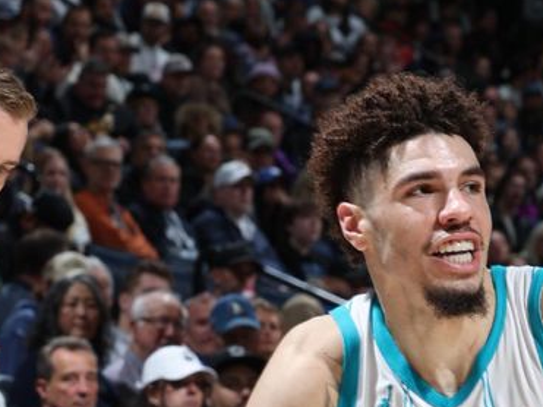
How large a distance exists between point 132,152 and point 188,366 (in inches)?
163

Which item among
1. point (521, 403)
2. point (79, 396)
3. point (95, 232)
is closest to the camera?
point (521, 403)

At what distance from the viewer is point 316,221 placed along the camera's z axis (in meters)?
11.3

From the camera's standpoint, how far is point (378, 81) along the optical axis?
3708mm

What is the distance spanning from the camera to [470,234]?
3423 millimetres

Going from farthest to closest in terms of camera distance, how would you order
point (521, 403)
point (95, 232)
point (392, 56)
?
point (392, 56)
point (95, 232)
point (521, 403)

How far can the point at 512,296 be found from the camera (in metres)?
3.50

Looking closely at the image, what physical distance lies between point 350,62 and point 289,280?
4954mm

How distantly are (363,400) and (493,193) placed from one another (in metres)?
9.92

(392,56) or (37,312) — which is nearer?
(37,312)

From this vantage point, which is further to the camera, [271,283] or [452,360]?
[271,283]

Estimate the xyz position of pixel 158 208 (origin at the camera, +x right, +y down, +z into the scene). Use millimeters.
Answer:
(-701, 32, 10679)

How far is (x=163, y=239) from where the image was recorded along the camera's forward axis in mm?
10684

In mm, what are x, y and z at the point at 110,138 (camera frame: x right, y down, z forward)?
(-994, -402, 10616)

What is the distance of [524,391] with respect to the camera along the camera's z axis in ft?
11.1

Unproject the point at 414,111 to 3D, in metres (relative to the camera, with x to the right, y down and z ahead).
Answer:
(0.30, -0.19, 3.59)

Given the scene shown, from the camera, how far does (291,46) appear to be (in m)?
14.5

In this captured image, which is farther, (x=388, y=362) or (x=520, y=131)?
(x=520, y=131)

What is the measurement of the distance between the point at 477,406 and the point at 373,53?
39.8 ft

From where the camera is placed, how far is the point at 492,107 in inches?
604

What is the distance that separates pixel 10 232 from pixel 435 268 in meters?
6.11

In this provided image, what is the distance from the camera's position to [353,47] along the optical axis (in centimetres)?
1571

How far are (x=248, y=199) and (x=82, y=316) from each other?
3.44 m
